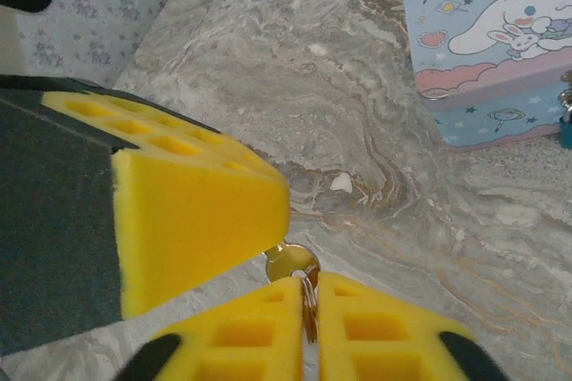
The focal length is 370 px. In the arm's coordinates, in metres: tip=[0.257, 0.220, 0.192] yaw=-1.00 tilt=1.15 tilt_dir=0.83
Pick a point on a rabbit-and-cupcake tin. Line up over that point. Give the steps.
Rabbit-and-cupcake tin: at (508, 12)
Going straight down, the gripper lands at: (462, 365)
Error right in the picture ~ 0.090 m
Error up in the picture ~ 0.176 m
Picture right, in the arm's axes = (cos(yaw), sin(yaw)) = (cos(-1.00), sin(-1.00)) = (0.540, -0.841)
Picture up, in the arm's axes = (-sin(yaw), cos(yaw)) = (0.841, 0.540)
Move = error right * picture right + error up * picture up = 0.090 * (0.540, -0.841) + 0.176 * (0.841, 0.540) = (0.197, 0.019) m
Goal = tip + move = (0.257, 0.220) + (0.197, 0.019) = (0.454, 0.239) m
Length of the move = sqrt(0.197**2 + 0.019**2) = 0.198 m
Already lined up (within 0.02 m)? 0.198 >= 0.02, so no
